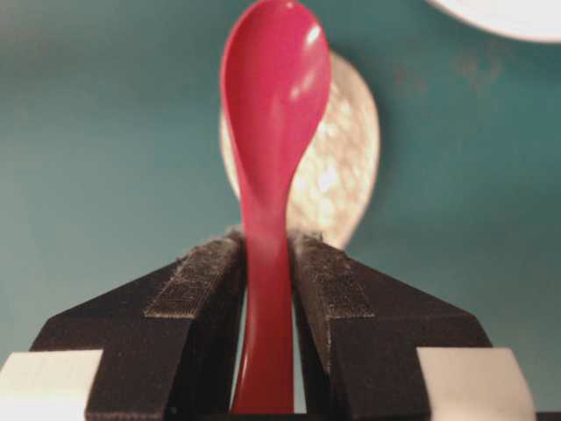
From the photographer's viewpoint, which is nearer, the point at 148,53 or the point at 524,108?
the point at 148,53

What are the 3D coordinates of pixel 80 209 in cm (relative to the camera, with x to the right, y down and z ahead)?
(-8.4, -0.4, 24.3)

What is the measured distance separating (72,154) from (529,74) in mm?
214

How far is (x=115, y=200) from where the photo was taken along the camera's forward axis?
0.804 ft

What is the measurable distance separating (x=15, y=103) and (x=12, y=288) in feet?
0.255

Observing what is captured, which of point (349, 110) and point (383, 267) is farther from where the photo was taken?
point (383, 267)

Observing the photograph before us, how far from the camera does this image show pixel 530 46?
0.271 metres

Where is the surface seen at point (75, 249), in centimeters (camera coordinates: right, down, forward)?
(-8.7, 1.3, 24.6)

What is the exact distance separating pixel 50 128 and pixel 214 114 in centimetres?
6.8

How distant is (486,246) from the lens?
28.7cm

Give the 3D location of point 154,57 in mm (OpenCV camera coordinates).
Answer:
(-51, -67, 237)

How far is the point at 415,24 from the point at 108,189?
0.155 meters

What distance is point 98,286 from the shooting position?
0.251 m

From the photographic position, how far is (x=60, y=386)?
75 millimetres

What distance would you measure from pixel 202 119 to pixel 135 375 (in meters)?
0.181

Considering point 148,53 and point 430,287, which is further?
point 430,287

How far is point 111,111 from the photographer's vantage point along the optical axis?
238mm

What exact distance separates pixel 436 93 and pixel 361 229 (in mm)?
73

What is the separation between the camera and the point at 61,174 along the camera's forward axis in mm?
238

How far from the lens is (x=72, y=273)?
0.811ft

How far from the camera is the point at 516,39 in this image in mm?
269
